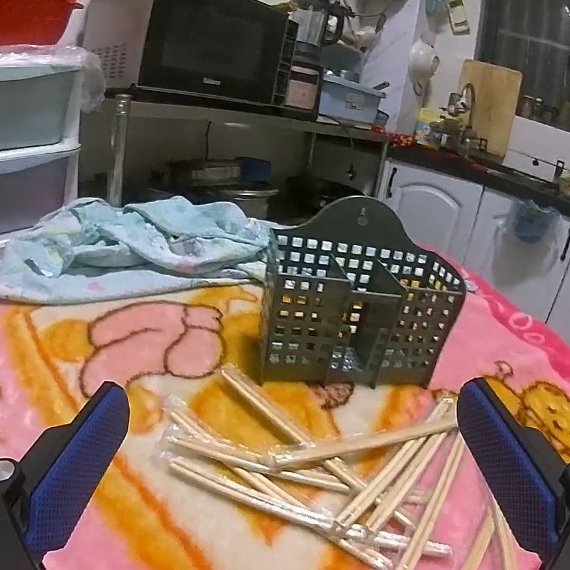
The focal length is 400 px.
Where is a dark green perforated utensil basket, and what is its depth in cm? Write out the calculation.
Location: (361, 306)
Endpoints: (360, 383), (368, 198)
Size in pixels = √((368 - 360)² + (383 - 198)²) = 185 px
True size ≈ 17.7 cm
Distance = focal length · true size / size in pixels = 400 · 17.7 / 185 = 38.3 cm
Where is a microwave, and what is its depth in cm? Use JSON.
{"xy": [162, 32], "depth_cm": 66.7}
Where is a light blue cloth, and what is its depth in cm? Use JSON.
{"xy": [93, 250], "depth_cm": 44.8}
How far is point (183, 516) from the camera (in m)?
0.212
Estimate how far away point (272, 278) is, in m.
0.331
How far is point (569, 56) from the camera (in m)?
1.506
